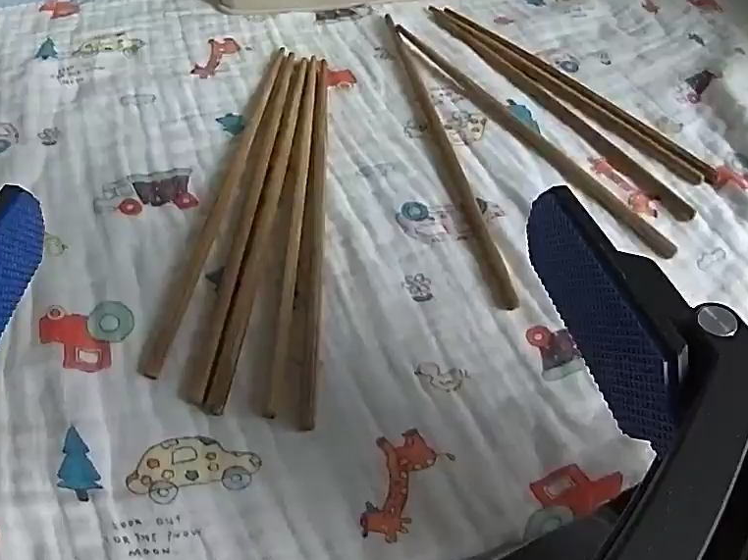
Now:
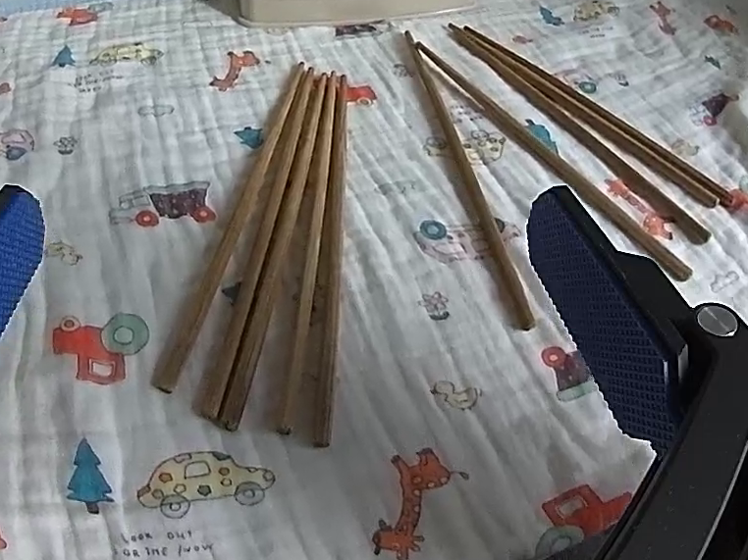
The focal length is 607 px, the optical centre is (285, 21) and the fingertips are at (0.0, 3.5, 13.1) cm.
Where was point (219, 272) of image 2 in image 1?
[202, 258]
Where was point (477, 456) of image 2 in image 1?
[464, 438]
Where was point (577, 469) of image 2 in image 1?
[564, 448]
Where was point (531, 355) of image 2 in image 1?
[516, 335]
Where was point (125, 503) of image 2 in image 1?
[114, 490]
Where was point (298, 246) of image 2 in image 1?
[281, 231]
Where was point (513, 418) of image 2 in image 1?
[500, 400]
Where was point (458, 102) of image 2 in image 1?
[439, 84]
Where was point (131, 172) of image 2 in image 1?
[114, 161]
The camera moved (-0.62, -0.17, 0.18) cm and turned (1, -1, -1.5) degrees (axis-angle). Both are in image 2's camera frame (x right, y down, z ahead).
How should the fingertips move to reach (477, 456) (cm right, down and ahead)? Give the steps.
In image 1: (464, 438)
Lens distortion: too large to triangulate
Depth by eye ≈ 18.5 cm
Right of the camera ≈ 7.6 cm
Down from the camera ≈ 17.2 cm
From the fingertips = (right, down, depth) − fingertips = (7.6, 17.2, 18.5) − (0.0, 3.5, 13.1) = (7.6, 13.7, 5.4) cm
Between the fingers? no
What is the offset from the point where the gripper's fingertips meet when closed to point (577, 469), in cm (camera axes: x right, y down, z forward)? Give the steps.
In image 1: (564, 448)
Lens distortion: too large to triangulate
Depth by eye ≈ 17.2 cm
Right of the camera ≈ 11.7 cm
Down from the camera ≈ 18.0 cm
From the fingertips = (right, down, depth) − fingertips = (11.7, 18.0, 17.2) − (0.0, 3.5, 13.1) = (11.7, 14.5, 4.1) cm
Between the fingers? no
